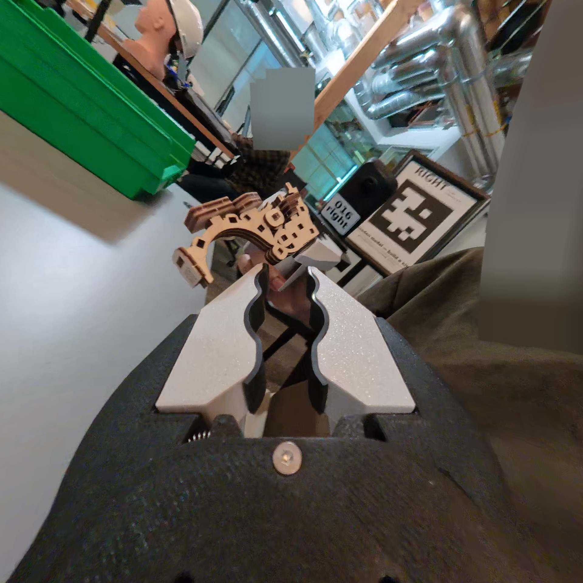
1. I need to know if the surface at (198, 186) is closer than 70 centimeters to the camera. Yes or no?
no
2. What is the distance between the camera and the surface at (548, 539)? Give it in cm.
Close to 13.2 centimeters.
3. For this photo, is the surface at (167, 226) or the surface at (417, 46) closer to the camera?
The nearer one is the surface at (167, 226).
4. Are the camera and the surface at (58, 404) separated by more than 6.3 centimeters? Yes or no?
yes
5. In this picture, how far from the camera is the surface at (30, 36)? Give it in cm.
The surface at (30, 36) sits about 24.4 centimeters away.
